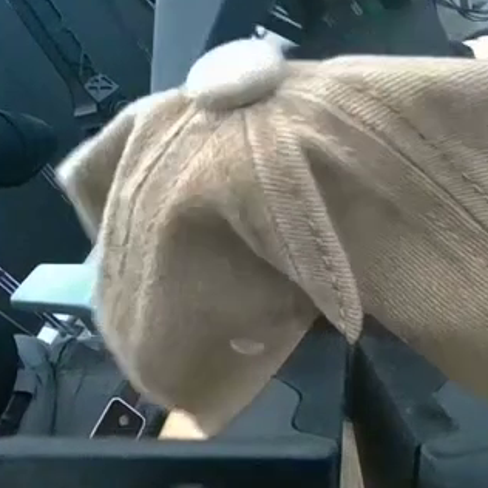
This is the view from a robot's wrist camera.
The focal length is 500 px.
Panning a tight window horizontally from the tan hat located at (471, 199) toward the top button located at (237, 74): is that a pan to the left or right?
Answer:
Left
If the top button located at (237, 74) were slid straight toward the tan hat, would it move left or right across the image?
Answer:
Right
